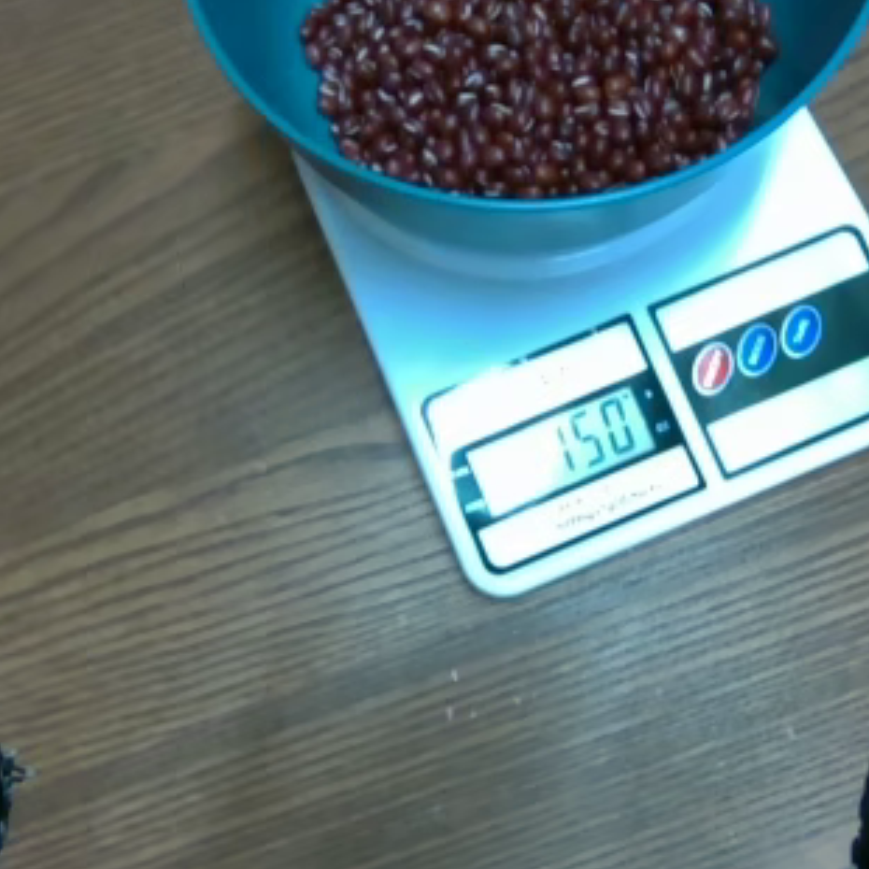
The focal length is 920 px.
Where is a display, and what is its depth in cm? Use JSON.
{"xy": [587, 438], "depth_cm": 26.6}
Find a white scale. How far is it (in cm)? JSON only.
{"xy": [629, 385], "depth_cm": 26.7}
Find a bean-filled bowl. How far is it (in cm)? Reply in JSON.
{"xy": [517, 85], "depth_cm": 24.6}
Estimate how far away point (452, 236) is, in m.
0.23
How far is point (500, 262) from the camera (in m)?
0.25
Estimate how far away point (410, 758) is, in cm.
26.6
